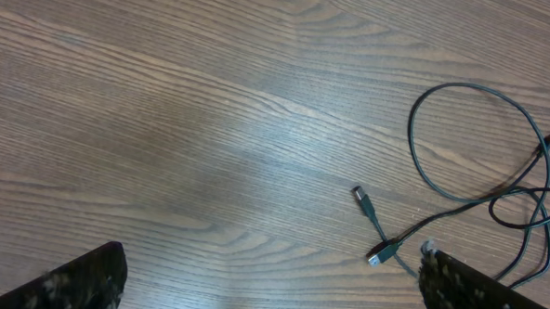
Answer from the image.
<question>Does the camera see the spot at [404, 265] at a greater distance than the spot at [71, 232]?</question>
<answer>Yes.</answer>
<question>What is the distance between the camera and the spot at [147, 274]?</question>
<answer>~34.3 cm.</answer>
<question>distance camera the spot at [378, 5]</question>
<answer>~36.7 cm.</answer>
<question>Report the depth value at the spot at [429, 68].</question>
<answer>~37.8 cm.</answer>
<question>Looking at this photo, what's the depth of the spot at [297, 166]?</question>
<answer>~36.0 cm.</answer>
